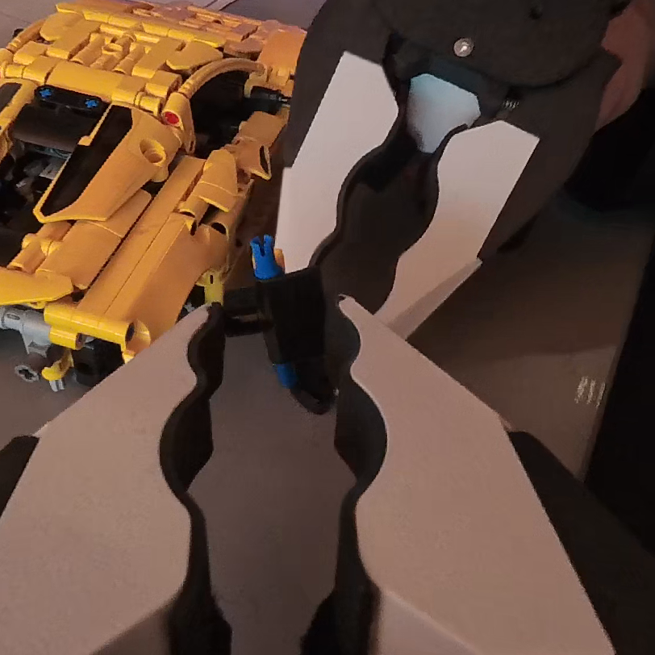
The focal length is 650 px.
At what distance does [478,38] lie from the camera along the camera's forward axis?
20.6 cm

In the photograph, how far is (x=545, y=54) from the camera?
8.06 inches

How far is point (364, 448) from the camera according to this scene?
0.344 ft

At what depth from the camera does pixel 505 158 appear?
0.209 metres

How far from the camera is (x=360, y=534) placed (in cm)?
7.7

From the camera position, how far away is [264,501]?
7.58 inches

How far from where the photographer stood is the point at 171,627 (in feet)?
0.216
